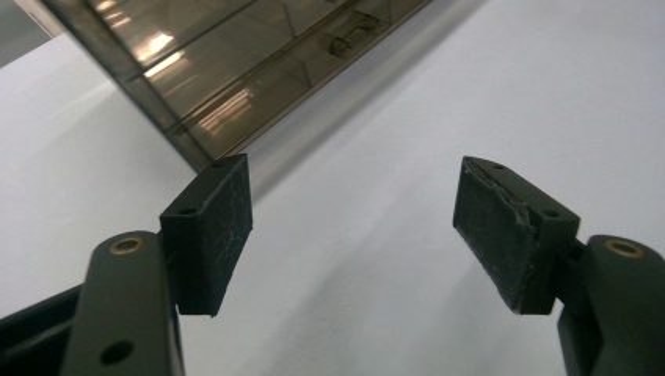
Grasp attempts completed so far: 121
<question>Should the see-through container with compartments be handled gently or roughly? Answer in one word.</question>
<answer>Gently</answer>
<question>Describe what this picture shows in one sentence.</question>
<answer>Two black gripper fingers are held open above a white surface, with a brownish see-through container divided into sections near the top left.</answer>
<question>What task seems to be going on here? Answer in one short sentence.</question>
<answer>The gripper may be getting ready to pick something up, but it isn't holding anything yet.</answer>
<question>Guess how far the box located at (236, 63) is from the lens. [mm] A rough figure will do. Number only.</question>
<answer>161</answer>
<question>the depth at the spot at pixel (163, 132), in mm? A rough figure will do. Number only.</question>
<answer>155</answer>
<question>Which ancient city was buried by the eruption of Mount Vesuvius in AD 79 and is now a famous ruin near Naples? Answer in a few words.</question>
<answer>The city of Pompeii</answer>
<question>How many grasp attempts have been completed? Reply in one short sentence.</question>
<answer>So far, 121 grasp attempts have been completed.</answer>
<question>how far the spot at pixel (229, 207) from the box located at (236, 63)
[mm] A rough figure will do. Number only.</question>
<answer>96</answer>
